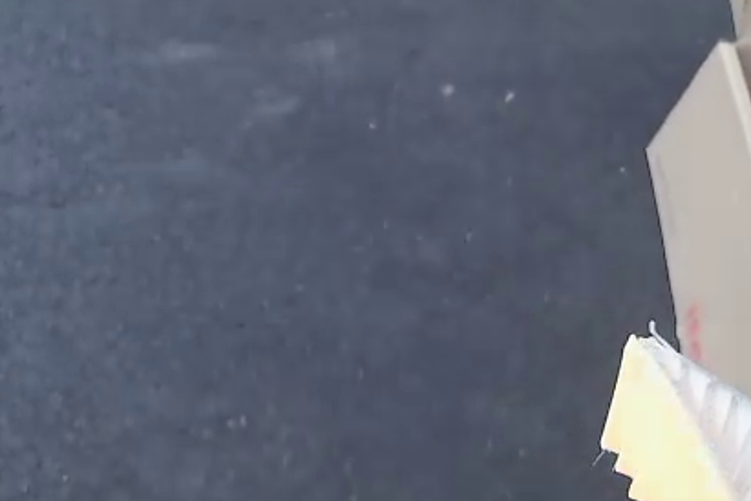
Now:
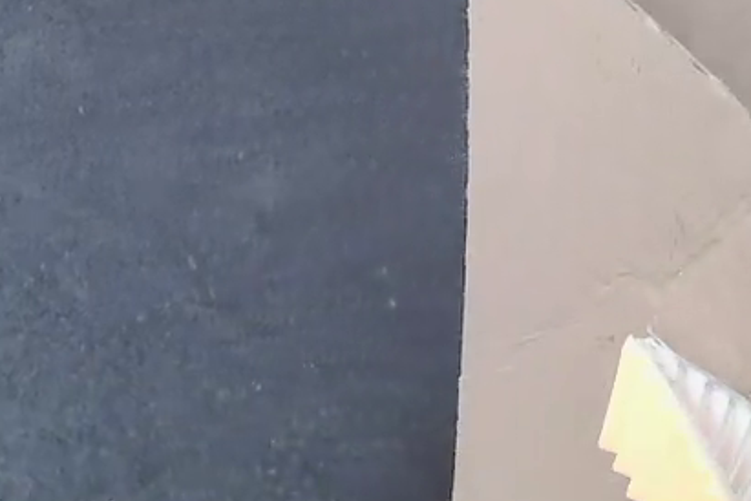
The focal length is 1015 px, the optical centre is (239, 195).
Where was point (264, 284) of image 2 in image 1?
[610, 1]
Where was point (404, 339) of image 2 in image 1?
[687, 51]
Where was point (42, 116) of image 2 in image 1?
out of view
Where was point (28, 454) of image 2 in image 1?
[460, 57]
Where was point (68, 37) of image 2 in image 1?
out of view
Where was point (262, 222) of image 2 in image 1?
out of view
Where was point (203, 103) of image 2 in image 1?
out of view
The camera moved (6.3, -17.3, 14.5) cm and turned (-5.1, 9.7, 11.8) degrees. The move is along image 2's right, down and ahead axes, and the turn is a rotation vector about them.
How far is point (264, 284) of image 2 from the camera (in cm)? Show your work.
Same point in image 1: (610, 1)
Lens distortion: too large to triangulate
Estimated depth ~ 28.1 cm
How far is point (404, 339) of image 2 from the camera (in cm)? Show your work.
Same point in image 1: (687, 51)
Lens distortion: too large to triangulate
Estimated depth ~ 27.8 cm
